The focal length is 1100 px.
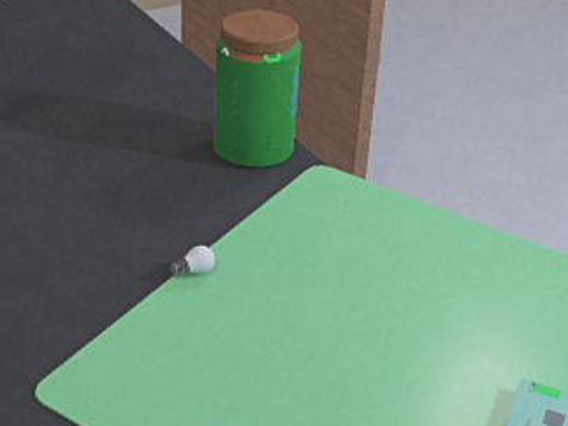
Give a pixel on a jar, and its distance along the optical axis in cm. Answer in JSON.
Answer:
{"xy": [255, 88], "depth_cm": 100.6}

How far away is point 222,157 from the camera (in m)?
1.062

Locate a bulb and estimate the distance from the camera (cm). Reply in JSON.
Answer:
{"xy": [194, 261], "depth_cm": 89.7}

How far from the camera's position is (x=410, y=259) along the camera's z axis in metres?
0.949

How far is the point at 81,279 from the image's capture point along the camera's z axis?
89.9cm

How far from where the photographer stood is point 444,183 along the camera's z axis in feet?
8.255

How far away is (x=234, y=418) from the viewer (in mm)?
777

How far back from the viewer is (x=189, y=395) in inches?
31.20

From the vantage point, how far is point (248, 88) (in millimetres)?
1007
